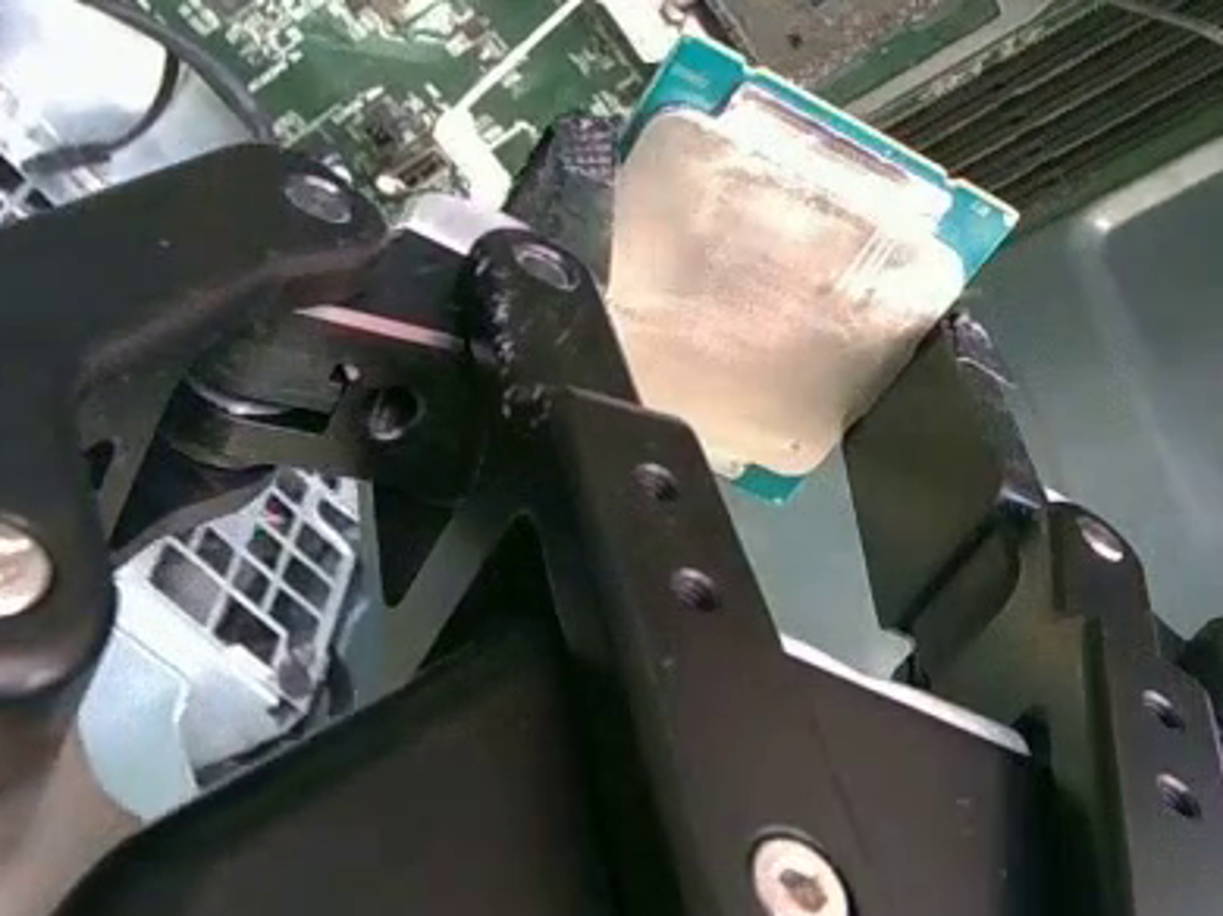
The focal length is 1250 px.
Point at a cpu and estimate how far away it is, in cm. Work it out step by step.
Position in the image: (760, 283)
Edges: (615, 198), (905, 361)
Apparent size = √((905 - 615)² + (361 - 198)²) = 333 px
Physical size ≈ 4.0 cm
Depth = focal length × physical size / apparent size = 1250 × 4.0 / 333 = 15.0 cm
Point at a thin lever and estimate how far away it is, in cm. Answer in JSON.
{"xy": [1212, 32], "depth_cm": 29.0}
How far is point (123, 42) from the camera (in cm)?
31.1
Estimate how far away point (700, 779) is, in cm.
6.5
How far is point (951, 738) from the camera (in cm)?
8.9
